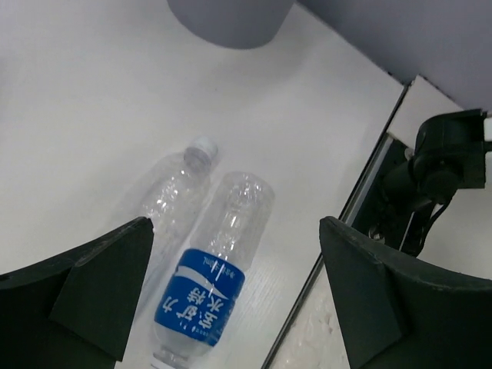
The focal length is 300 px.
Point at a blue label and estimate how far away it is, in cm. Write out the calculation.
Location: (195, 307)
Edge pixels: (184, 334), (217, 258)
Apparent size = sqrt((217 - 184)^2 + (334 - 258)^2) = 83 px
True size: about 6.6 cm
Depth = focal length * true size / apparent size = 300 * 6.6 / 83 = 23.9 cm
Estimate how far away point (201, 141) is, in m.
0.337
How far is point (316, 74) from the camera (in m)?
0.498
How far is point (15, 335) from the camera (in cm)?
6.3
